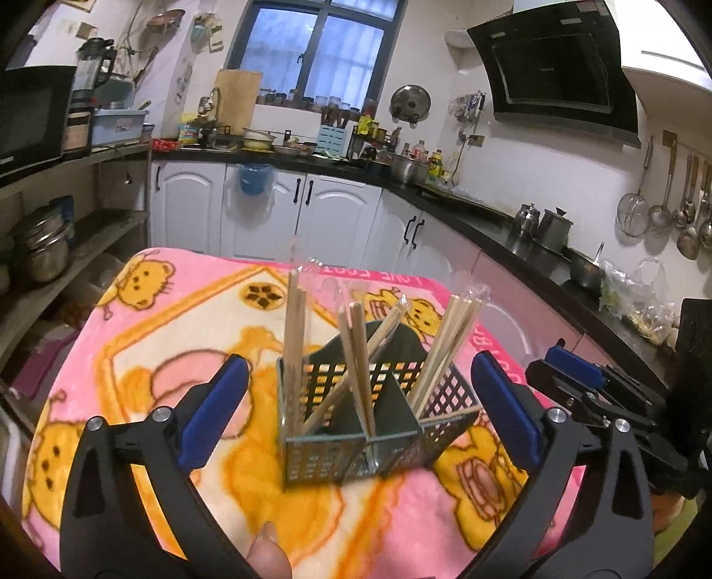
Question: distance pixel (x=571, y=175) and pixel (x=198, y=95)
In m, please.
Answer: 2.17m

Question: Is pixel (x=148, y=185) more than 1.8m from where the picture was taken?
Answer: No

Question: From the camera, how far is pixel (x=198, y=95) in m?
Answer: 1.28m

